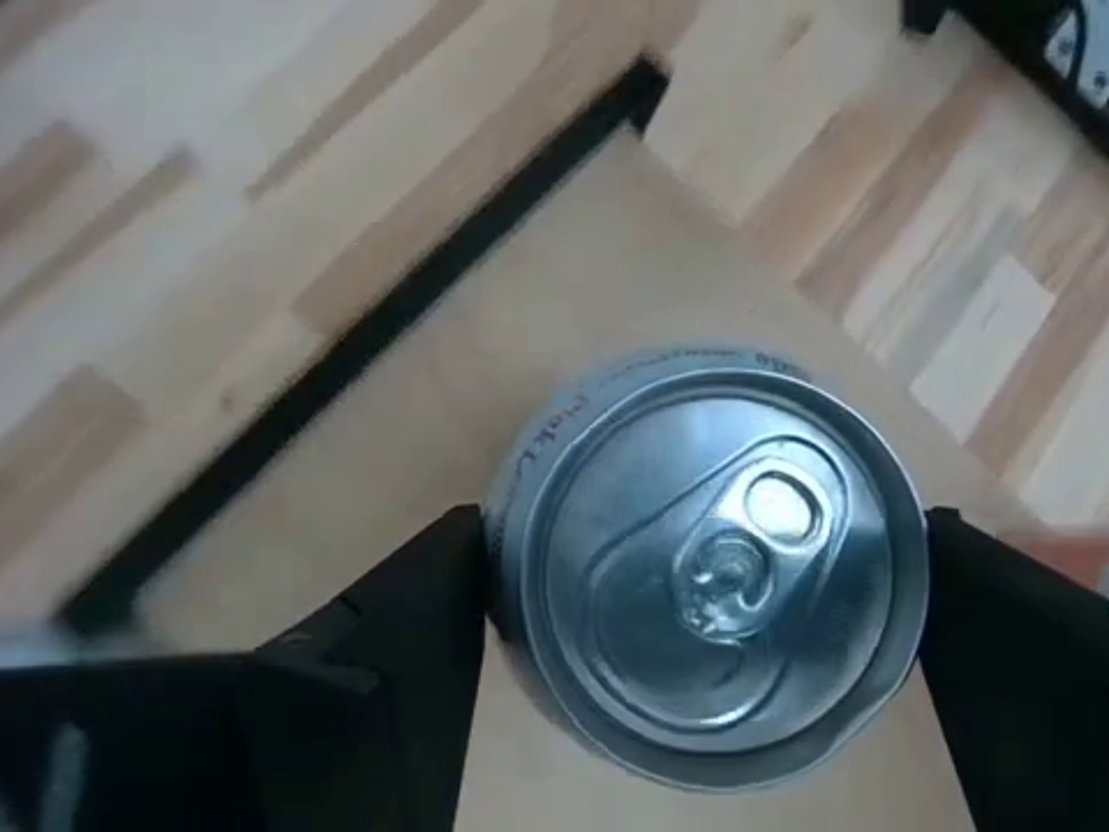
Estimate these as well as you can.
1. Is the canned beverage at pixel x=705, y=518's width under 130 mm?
Yes.
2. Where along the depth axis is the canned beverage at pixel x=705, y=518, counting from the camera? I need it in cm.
The range from the camera to the canned beverage at pixel x=705, y=518 is 10.0 cm.
